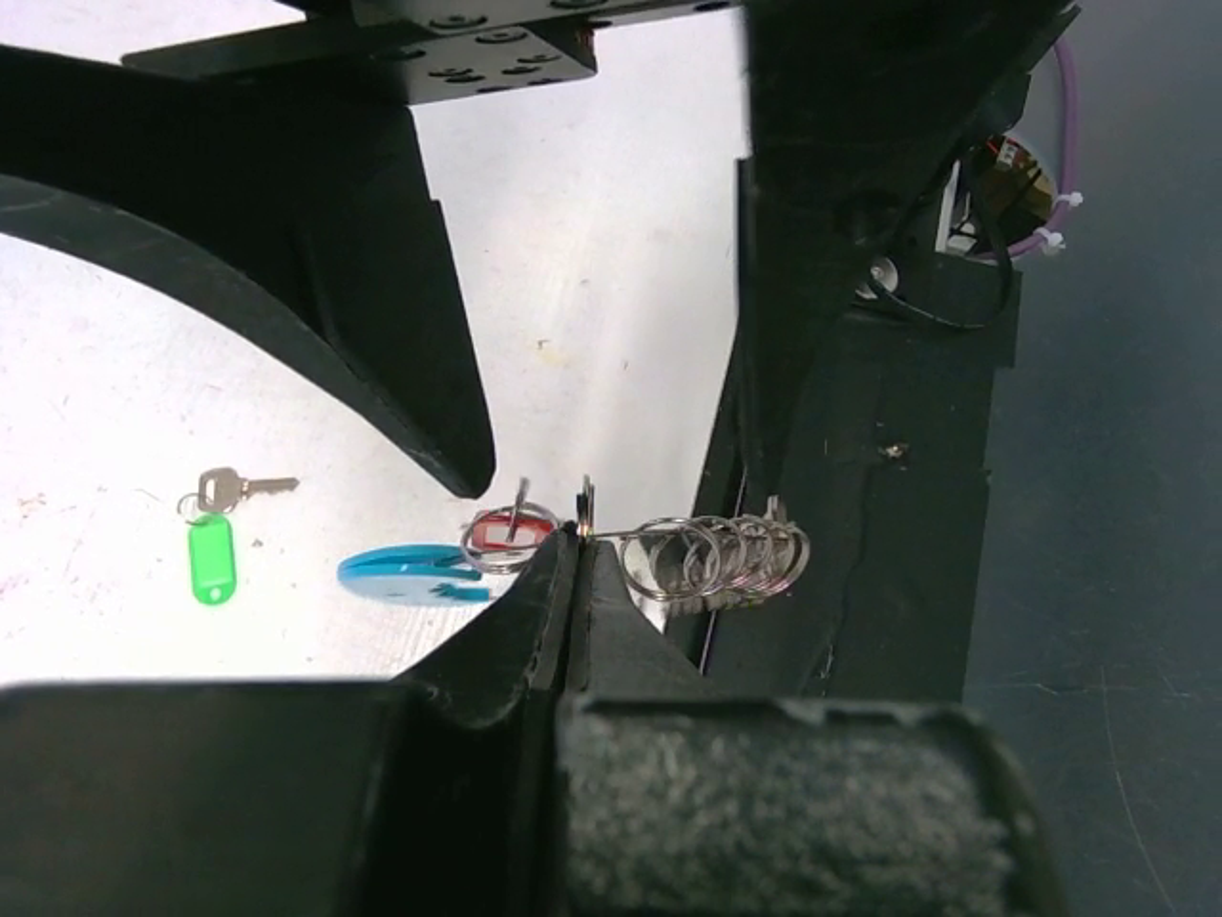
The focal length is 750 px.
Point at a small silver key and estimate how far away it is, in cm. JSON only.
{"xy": [222, 488], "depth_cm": 40.8}
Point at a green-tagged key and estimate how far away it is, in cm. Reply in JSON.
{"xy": [210, 543], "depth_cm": 39.9}
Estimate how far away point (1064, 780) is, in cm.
37.9
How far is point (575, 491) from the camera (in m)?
0.41
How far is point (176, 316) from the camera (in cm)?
43.4
